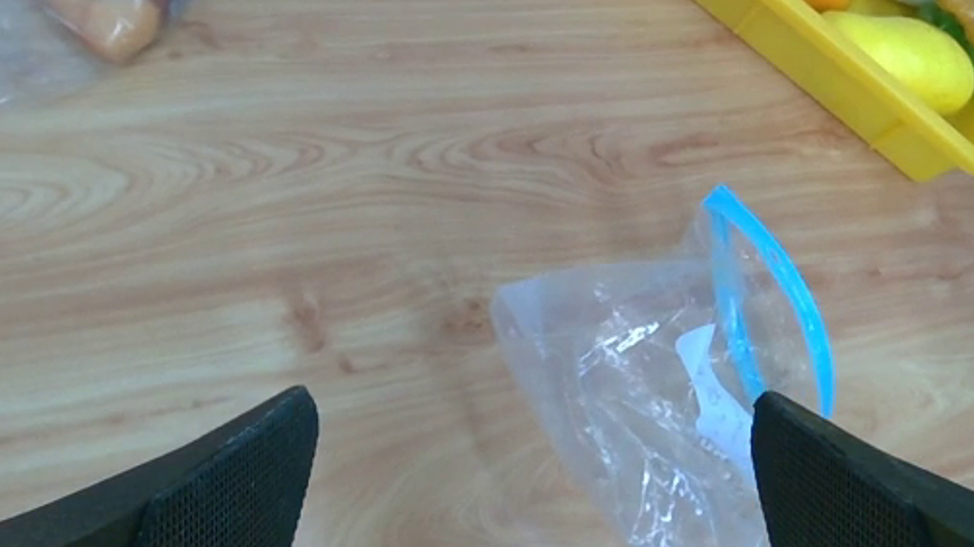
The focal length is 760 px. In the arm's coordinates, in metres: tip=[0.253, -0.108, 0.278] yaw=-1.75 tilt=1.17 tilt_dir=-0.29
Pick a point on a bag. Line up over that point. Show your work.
Bag: at (645, 361)
Where the gripper would land: (414, 482)
Gap right in the image ≈ 0.115 m
Gap up in the image ≈ 0.062 m
Image right, in the arm's axes = (cos(yaw), sin(yaw)) = (cos(-1.75), sin(-1.75)) = (-0.178, -0.984)
Image up, in the arm's axes = (-sin(yaw), cos(yaw)) = (0.984, -0.178)
Move = gap right × image right + gap up × image up = 0.115 × (-0.178, -0.984) + 0.062 × (0.984, -0.178) = (0.041, -0.124) m
Target = tip + move = (0.253, -0.108) + (0.041, -0.124) = (0.294, -0.232) m
Length of the move = √(0.041² + (-0.124)²) = 0.131 m
Lined up to begin with (within 0.02 m)? 0.131 ≥ 0.02, so no
